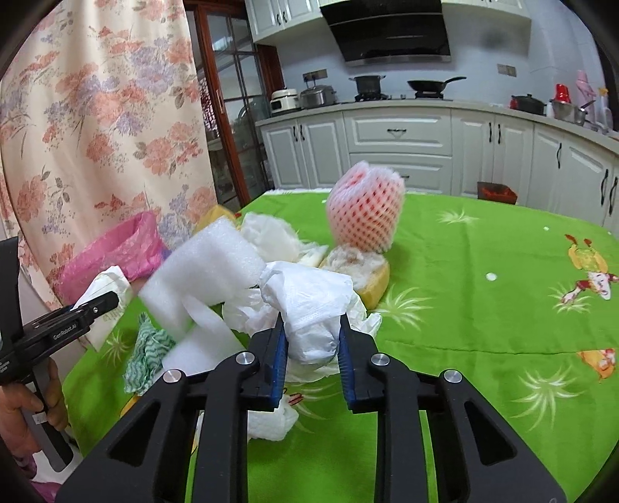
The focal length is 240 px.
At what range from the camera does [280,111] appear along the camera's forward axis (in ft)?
5.761

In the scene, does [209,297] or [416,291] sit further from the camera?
[416,291]

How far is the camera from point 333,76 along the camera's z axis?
5.633 feet

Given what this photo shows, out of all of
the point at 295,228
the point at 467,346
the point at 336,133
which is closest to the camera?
the point at 467,346

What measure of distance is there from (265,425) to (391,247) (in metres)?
0.232

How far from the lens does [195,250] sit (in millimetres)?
153

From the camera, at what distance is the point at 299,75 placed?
185.9cm

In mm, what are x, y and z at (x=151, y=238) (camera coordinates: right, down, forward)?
(-274, -30, 345)

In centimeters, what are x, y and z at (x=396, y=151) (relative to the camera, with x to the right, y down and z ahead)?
(57.5, -69.6, 142.1)

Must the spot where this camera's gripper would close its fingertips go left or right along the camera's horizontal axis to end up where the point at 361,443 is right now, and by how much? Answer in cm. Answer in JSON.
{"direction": "right", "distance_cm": 3.1}

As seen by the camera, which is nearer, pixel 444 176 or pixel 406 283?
pixel 406 283

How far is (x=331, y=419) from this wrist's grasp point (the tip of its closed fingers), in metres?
0.074

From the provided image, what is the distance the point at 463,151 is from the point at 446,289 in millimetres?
1460

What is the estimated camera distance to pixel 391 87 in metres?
1.550

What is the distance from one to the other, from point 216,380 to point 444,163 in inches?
65.18

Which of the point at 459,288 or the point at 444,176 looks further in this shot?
the point at 444,176

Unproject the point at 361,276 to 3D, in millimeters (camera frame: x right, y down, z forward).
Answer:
(44, 18, 204)

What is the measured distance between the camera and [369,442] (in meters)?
0.113

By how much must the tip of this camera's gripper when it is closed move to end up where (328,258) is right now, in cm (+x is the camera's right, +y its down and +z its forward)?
(1.6, -3.4, 10.3)

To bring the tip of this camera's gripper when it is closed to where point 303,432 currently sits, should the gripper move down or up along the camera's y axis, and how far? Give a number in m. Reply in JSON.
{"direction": "down", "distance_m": 0.081}

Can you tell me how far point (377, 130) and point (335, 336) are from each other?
1629 mm

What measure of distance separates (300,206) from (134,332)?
1.116 ft

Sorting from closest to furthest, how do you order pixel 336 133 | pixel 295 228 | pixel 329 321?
pixel 329 321, pixel 295 228, pixel 336 133

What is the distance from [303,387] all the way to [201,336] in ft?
0.273

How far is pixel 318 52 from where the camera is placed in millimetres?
1618

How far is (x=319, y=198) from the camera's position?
44.5 centimetres

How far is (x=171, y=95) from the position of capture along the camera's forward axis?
509 millimetres
